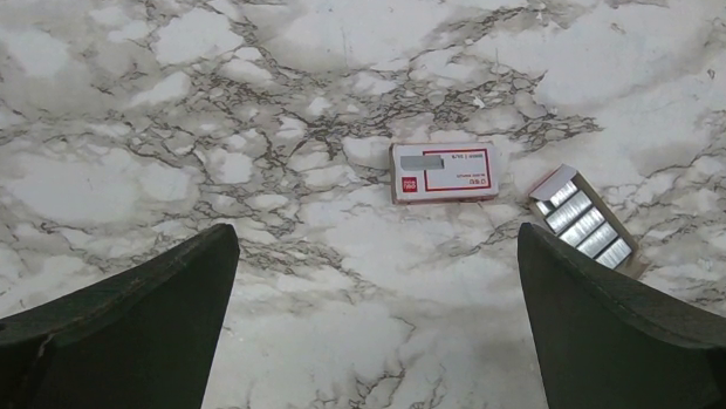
To bring the tool in line with the red-and-white box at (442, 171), nudge it right.
The forward distance from the fingertips along the approach axis to the red-and-white box is thirteen centimetres.
